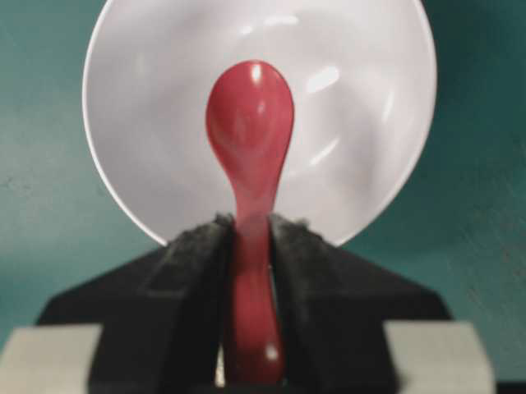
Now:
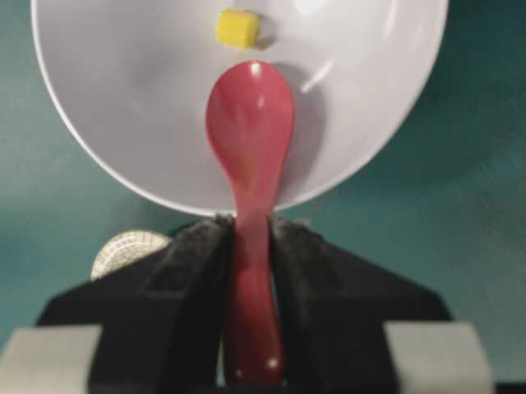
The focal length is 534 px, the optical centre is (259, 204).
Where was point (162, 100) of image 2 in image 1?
[187, 164]
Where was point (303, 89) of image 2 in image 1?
[311, 161]
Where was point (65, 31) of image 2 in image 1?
[111, 101]
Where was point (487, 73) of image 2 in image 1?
[470, 156]
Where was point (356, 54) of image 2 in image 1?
[358, 134]
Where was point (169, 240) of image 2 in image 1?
hidden
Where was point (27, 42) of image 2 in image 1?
[68, 109]
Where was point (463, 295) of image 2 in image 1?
hidden
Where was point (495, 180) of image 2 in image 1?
[477, 250]
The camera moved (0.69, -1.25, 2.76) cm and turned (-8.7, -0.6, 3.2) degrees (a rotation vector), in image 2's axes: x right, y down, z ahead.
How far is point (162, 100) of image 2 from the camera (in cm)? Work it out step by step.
In image 1: (187, 164)
Lens distortion: small
Without the rotation = (187, 164) rotated by (8.7, 0.6, -3.2) degrees = (187, 85)
Disparity in x = 187 − 162 = 25 px
Pixels from centre = 187 − 259 = -72 px
Depth = (focal length × move right − pixels from centre × move ahead) ÷ disparity = (534 × 0.69 − (-72) × 2.76) ÷ 25 = (368.46 − (-198.72)) ÷ 25 = 567.18 ÷ 25 = 22.7 cm
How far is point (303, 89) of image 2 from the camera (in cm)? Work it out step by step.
In image 1: (311, 161)
Lens distortion: small
Without the rotation = (311, 161) rotated by (8.7, 0.6, -3.2) degrees = (313, 75)
Disparity in y = 75 − 89 = -14 px
Pixels from centre = 75 − 204 = -129 px
Depth = (focal length × move down − pixels from centre × move ahead) ÷ disparity = (534 × (-1.25) − (-129) × 2.76) ÷ (-14) = (-667.5 − (-356.04)) ÷ (-14) = -311.46 ÷ (-14) = 22.2 cm
